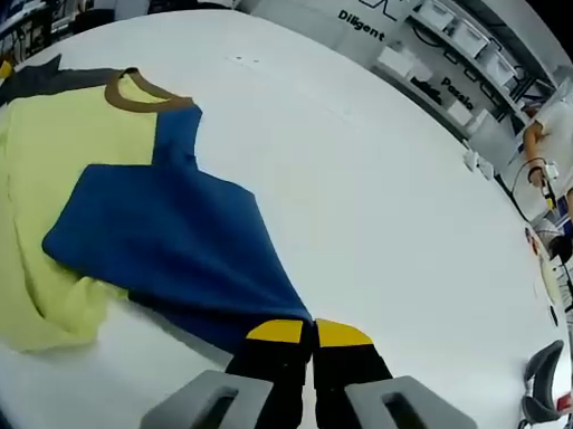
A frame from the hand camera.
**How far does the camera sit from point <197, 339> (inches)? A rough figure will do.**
The z-distance from the camera to point <197, 339> is 5 in.

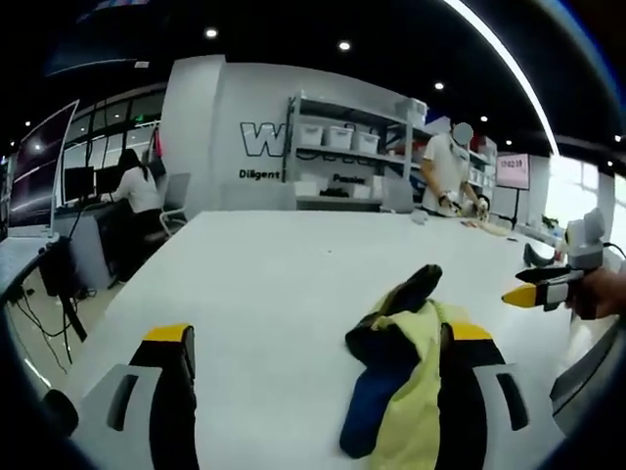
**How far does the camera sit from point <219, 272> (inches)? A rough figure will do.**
The z-distance from the camera to point <219, 272> is 15 in.

